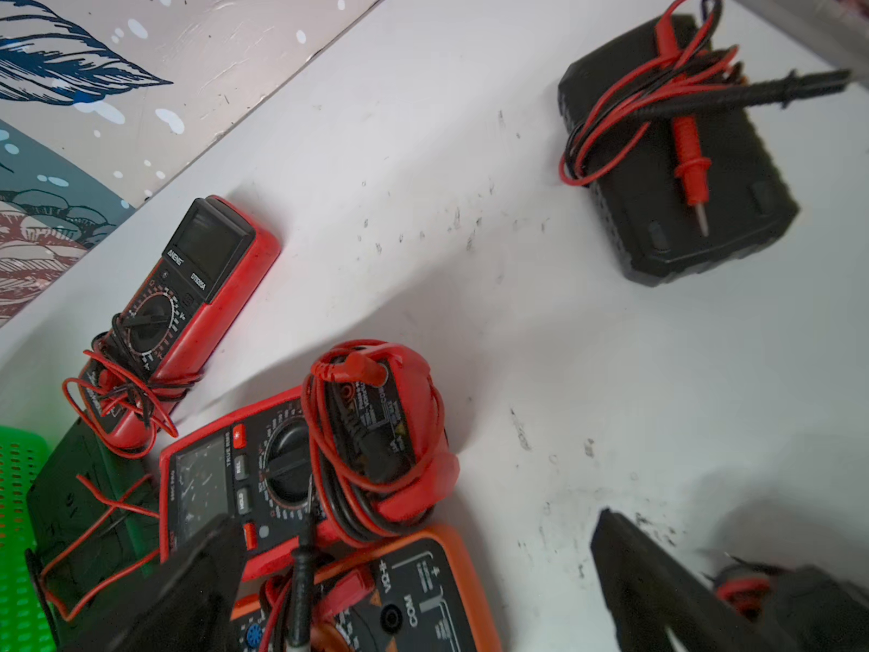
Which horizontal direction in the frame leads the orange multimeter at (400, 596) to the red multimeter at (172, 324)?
left

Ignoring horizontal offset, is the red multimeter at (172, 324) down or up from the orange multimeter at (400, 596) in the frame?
up

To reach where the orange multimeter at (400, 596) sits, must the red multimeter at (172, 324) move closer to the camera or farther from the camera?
closer

